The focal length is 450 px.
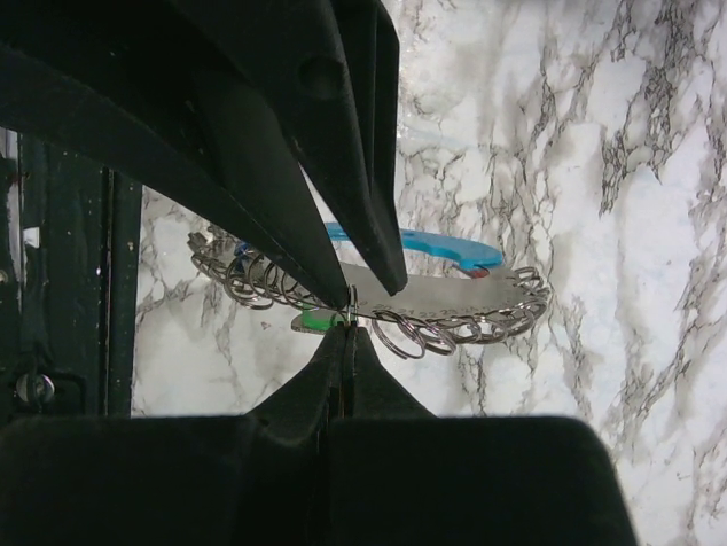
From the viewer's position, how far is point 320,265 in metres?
0.134

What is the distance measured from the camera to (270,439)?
42mm

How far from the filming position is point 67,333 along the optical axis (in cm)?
37.8

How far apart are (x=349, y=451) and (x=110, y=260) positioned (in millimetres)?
399

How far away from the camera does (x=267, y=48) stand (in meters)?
0.072

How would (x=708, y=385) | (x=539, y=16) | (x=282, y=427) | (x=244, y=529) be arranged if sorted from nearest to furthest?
(x=244, y=529), (x=282, y=427), (x=539, y=16), (x=708, y=385)

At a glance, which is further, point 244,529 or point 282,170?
point 282,170

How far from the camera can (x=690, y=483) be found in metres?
0.455

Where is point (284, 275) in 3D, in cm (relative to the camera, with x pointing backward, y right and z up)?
(-17.9, -3.1, -0.1)

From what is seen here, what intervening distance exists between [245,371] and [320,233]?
28.6 cm

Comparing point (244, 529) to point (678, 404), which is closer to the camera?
point (244, 529)

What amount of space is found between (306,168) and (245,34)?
0.111 ft

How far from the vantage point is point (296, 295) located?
175mm

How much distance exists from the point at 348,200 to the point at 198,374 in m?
0.335

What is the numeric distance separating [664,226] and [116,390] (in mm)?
504

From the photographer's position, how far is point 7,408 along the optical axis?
38.5 cm

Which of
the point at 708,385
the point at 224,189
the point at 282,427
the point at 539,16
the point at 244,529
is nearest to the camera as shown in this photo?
the point at 244,529

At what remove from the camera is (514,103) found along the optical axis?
13.98 inches

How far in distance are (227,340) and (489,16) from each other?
1.093 feet

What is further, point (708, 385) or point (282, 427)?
point (708, 385)

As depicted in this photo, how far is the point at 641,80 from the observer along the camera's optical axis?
1.170 ft

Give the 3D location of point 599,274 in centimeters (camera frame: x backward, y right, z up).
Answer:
(-39.4, 20.8, -0.2)

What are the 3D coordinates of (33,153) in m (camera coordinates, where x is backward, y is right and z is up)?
(-0.342, -0.252, 0.091)
